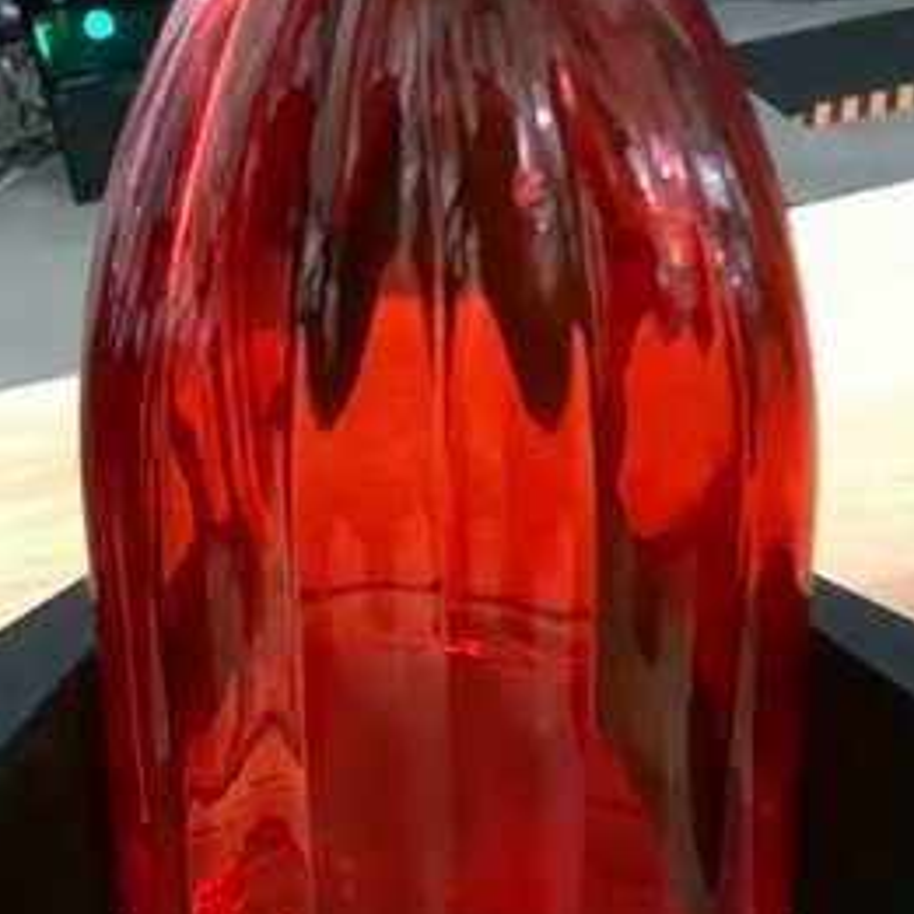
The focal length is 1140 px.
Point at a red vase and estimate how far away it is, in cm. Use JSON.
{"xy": [453, 407], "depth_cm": 7.4}
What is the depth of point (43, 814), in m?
0.068
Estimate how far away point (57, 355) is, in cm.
211.9
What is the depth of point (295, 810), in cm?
8.1
